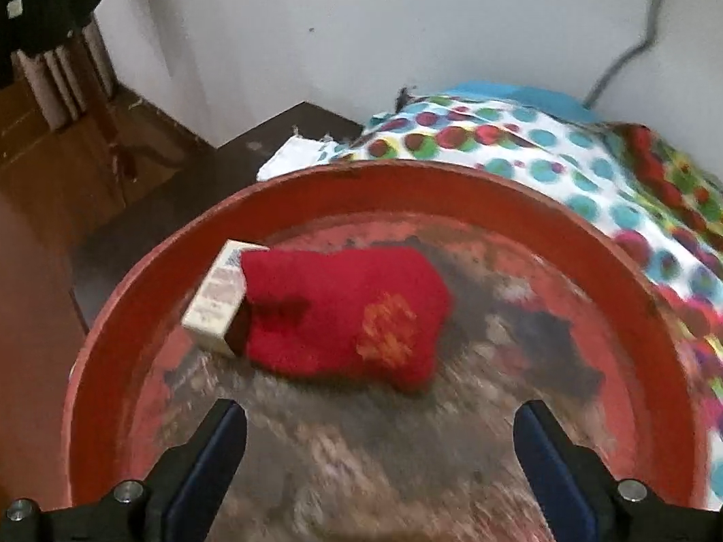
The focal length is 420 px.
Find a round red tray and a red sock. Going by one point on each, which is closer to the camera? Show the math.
Round red tray: at (496, 229), depth ≈ 26.8 cm
Red sock: at (348, 312), depth ≈ 18.6 cm
Compare the depths: 18.6 < 26.8
Answer: red sock
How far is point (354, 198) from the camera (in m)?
0.279
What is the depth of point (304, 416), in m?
0.205
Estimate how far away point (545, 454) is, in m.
0.089
